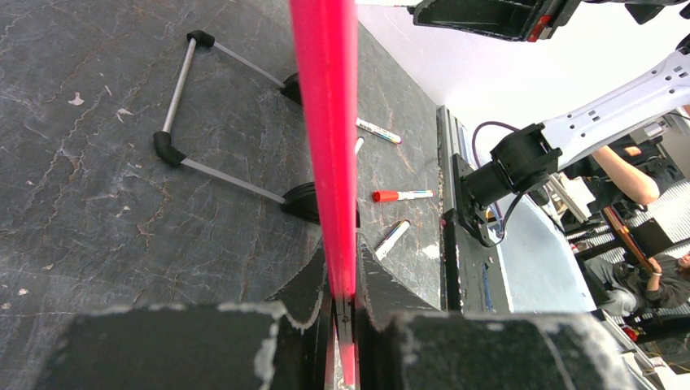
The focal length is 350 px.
Is the point at column 182, row 106 farther from the camera than the point at column 561, row 66, or is it the other way around?
point at column 561, row 66
What distance separates the point at column 276, row 211 from the camera in m? Number only.
0.278
If you measured from the camera, would the point at column 456, row 16 or the point at column 28, row 114 be closer?
point at column 28, row 114
Length of the straight line joining the point at column 561, row 66 and the point at column 456, row 16 in m? Number only.
0.634
How far from the camera would you say the point at column 220, row 239 is in m? Number only.
0.230
The point at column 106, row 202 is how far from the point at column 28, row 114 in m? Number only.
0.062
